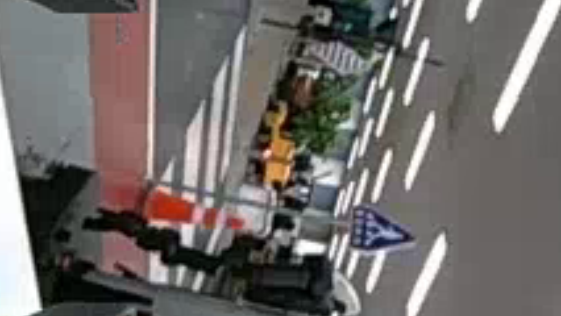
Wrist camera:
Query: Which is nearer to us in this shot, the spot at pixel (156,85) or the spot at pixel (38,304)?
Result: spot at pixel (38,304)
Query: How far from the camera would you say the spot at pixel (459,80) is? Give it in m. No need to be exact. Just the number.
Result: 6.6
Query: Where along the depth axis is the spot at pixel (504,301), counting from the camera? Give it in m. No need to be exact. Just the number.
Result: 4.0
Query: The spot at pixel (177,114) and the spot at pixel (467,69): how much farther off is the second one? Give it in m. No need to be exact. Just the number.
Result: 1.6
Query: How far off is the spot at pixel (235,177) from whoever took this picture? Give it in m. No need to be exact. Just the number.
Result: 8.9
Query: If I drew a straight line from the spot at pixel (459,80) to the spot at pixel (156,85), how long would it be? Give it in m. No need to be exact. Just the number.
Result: 4.0
